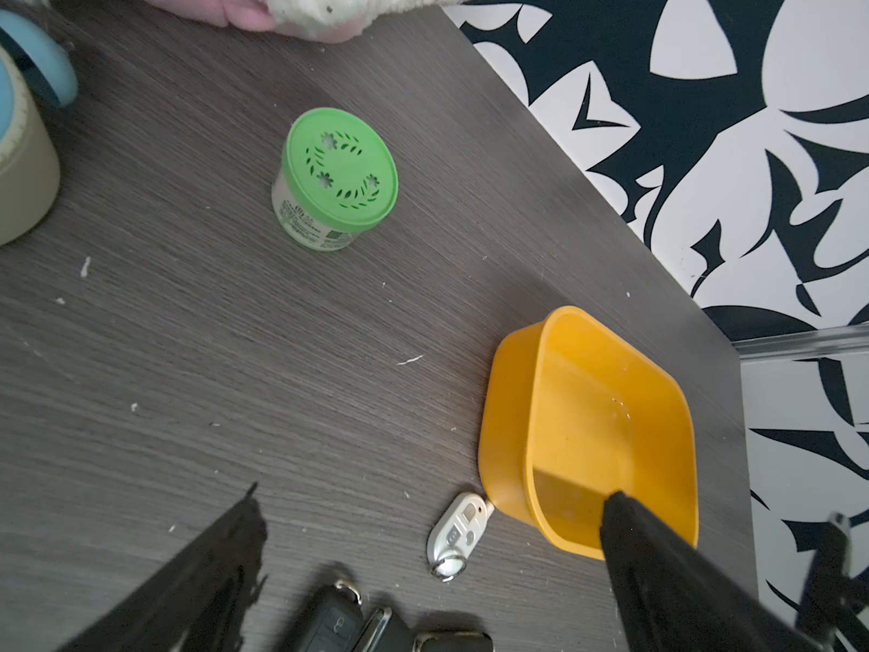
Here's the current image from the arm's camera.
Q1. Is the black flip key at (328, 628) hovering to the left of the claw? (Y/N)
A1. Y.

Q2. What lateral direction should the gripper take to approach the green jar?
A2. Left.

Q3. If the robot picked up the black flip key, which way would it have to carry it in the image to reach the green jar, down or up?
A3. Up.

